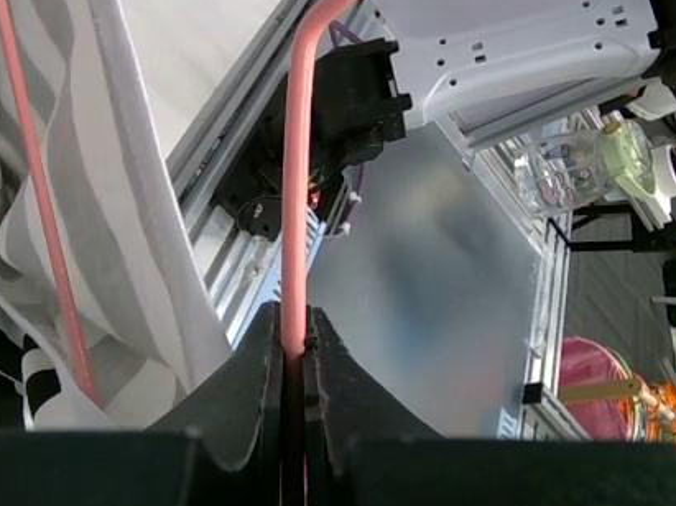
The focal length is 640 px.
<question>whether the surface at 620,363 is farther from the viewer than the surface at 216,265
(Y/N)</question>
<answer>Y</answer>
<question>whether the surface at 566,36 is farther from the viewer than the surface at 209,61
(Y/N)</question>
<answer>N</answer>
<question>whether the surface at 533,419 is farther from the viewer than the surface at 384,408
(Y/N)</question>
<answer>Y</answer>
<question>The surface at 196,79 closer than 400mm to the lens? (Y/N)</question>
<answer>N</answer>
<question>Measure the straight-line distance from the surface at 566,36 to the surface at 620,363.</question>
<answer>1865mm</answer>
